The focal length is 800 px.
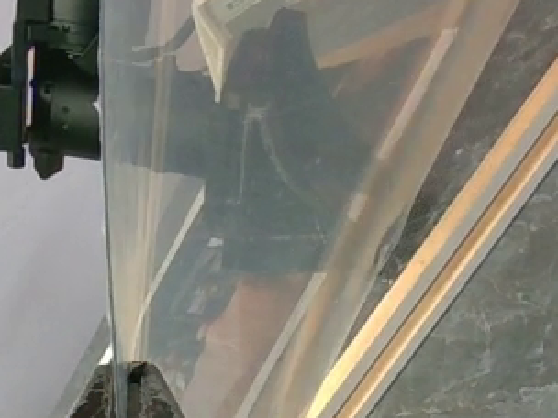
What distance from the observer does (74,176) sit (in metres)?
0.90

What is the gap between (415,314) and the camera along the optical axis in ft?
1.35

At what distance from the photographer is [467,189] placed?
1.364ft

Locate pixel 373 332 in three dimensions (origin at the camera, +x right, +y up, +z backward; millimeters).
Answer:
(46, -64, -415)

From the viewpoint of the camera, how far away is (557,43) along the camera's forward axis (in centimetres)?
46.1

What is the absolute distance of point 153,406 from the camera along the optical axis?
112mm

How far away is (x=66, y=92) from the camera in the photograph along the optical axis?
0.43 m

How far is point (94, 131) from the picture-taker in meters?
0.44

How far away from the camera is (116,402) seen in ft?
0.38

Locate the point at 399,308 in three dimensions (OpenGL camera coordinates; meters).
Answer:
(0.058, -0.051, -0.411)

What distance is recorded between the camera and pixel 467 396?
1.184 feet
